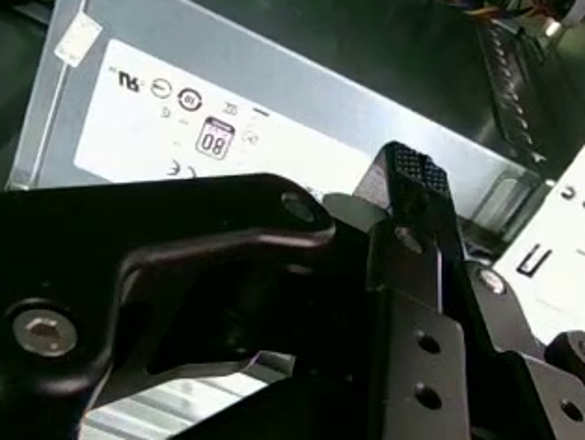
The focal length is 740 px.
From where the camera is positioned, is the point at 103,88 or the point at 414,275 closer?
the point at 414,275

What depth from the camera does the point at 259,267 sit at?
107 mm

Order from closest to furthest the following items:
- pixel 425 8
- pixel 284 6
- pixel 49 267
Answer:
1. pixel 49 267
2. pixel 284 6
3. pixel 425 8

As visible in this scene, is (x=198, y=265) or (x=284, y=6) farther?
(x=284, y=6)

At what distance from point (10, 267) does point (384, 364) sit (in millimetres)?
42

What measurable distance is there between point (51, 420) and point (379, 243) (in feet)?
0.20

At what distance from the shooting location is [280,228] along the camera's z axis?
0.352 ft

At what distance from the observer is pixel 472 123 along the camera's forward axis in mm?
214

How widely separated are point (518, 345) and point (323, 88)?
11.0 centimetres

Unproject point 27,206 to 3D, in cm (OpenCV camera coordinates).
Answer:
(-3.1, -0.2, 8.9)

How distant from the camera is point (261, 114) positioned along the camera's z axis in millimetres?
208

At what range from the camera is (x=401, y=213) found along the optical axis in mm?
136

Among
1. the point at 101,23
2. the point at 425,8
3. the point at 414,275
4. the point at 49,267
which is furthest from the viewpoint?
the point at 425,8

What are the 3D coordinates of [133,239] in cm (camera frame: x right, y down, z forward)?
(-1.9, 0.2, 9.2)

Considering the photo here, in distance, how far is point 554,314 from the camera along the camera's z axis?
42.3 centimetres

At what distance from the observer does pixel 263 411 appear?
0.08 metres

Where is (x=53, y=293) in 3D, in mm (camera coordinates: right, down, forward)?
(-25, 8, 79)

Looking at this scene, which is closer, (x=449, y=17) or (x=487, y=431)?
(x=487, y=431)

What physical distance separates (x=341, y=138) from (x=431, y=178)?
0.197 feet

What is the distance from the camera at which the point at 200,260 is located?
98 millimetres

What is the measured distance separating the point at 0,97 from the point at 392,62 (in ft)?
0.54

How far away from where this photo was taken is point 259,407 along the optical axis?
0.08m

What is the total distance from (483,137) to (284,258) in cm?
11.9
